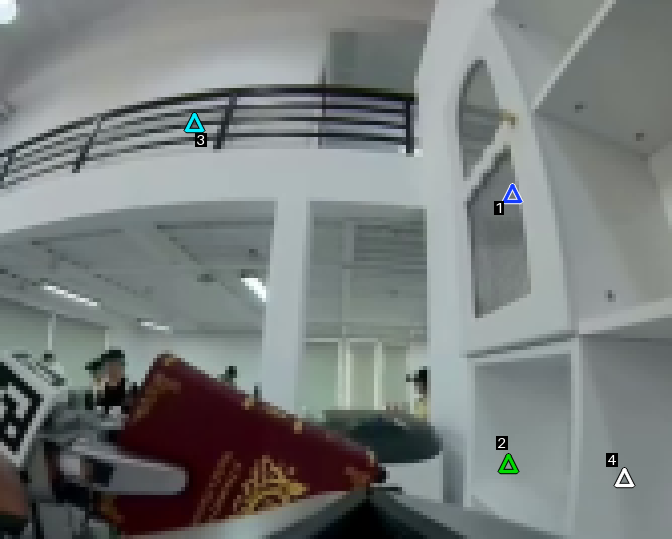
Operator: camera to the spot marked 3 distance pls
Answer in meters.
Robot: 2.501 m.
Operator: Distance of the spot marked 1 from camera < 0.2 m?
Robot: No.
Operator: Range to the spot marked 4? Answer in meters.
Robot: 0.176 m.
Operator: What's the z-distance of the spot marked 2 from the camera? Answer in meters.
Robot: 0.407 m.
